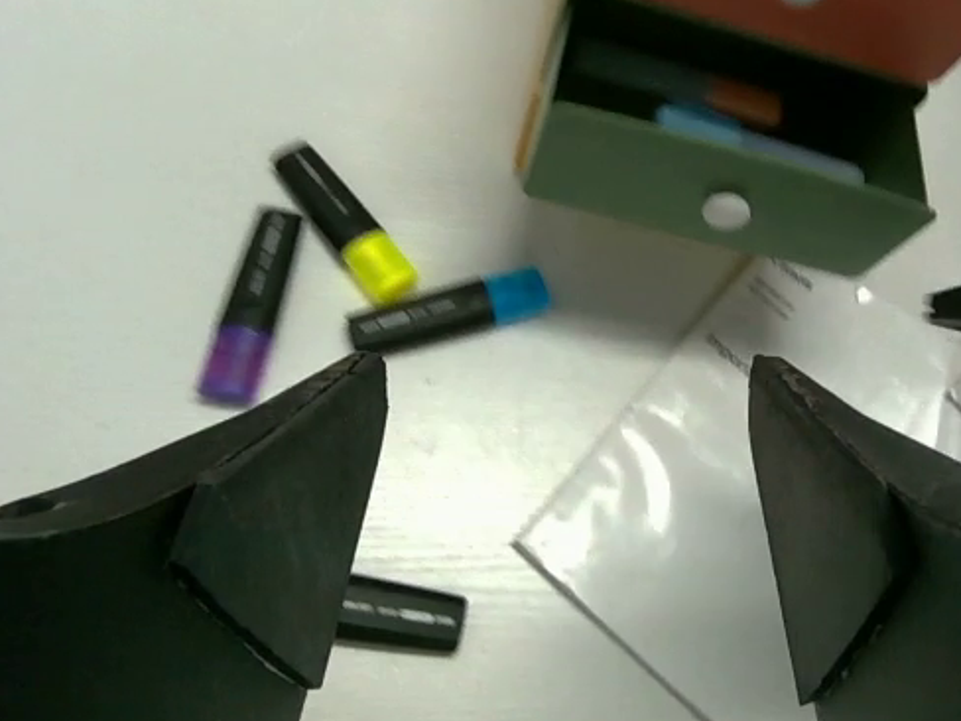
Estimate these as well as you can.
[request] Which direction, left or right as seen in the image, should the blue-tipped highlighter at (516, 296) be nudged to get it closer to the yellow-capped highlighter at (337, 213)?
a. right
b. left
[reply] b. left
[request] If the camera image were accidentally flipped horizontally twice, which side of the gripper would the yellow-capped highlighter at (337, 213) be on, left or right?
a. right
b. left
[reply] b. left
